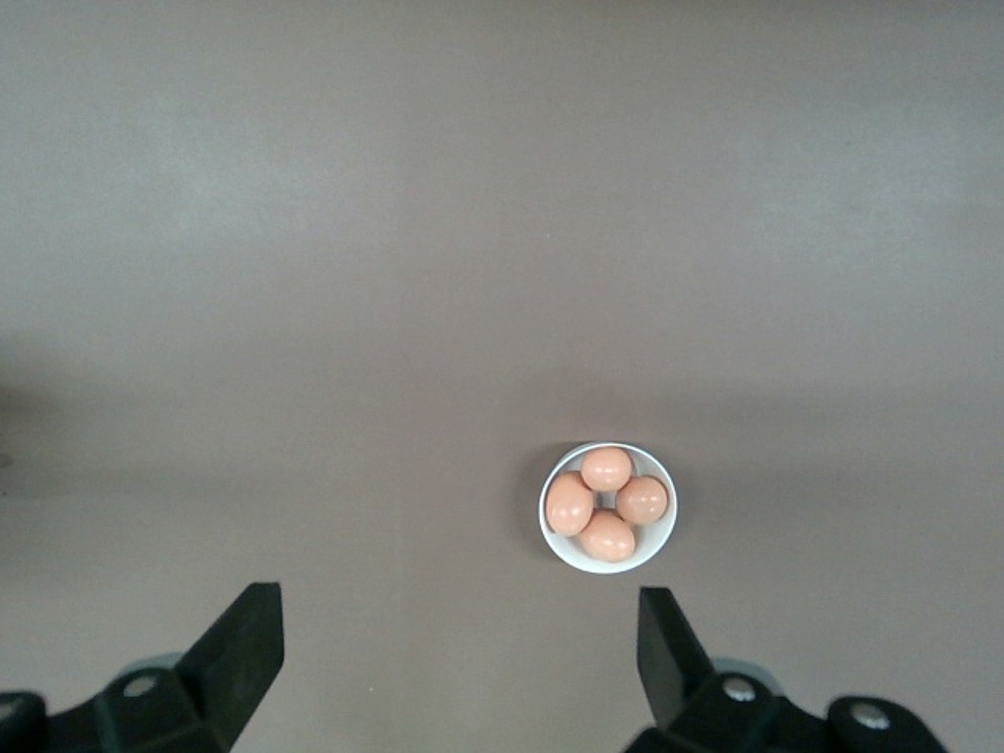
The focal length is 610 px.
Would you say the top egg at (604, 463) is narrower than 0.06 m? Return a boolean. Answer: True
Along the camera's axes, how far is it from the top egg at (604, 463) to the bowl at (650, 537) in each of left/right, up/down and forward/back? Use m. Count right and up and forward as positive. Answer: 0.05, -0.07, 0.04
